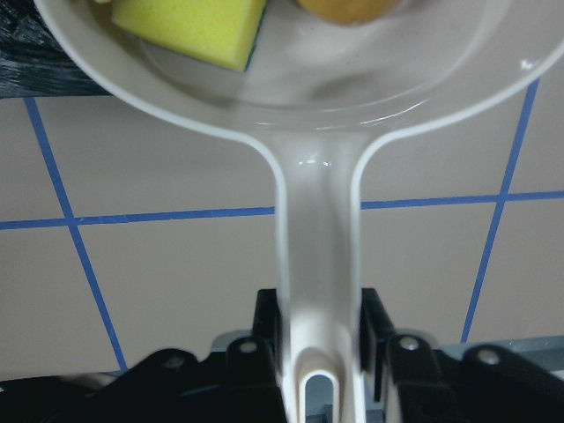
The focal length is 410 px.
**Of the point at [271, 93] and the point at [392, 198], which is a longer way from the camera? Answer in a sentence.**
The point at [392, 198], it's more distant.

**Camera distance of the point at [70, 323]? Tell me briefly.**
About 504 mm from the camera.

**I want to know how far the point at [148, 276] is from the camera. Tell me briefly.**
Roughly 477 mm.

